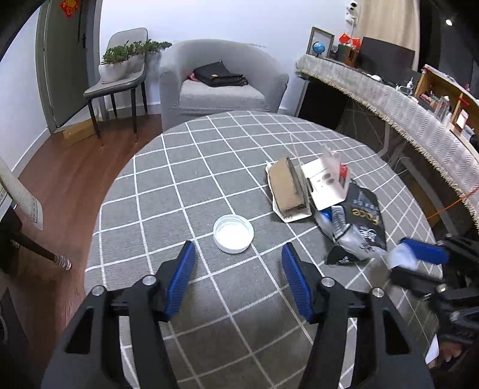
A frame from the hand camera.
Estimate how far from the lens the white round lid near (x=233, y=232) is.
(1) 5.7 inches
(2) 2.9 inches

1

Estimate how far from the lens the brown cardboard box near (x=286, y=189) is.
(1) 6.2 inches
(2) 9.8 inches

1

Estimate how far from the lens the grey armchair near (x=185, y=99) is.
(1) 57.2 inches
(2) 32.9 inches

2

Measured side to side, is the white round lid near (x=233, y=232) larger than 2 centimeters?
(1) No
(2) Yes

2

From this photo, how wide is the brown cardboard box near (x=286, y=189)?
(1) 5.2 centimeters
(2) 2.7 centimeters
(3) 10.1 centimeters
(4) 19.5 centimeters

2

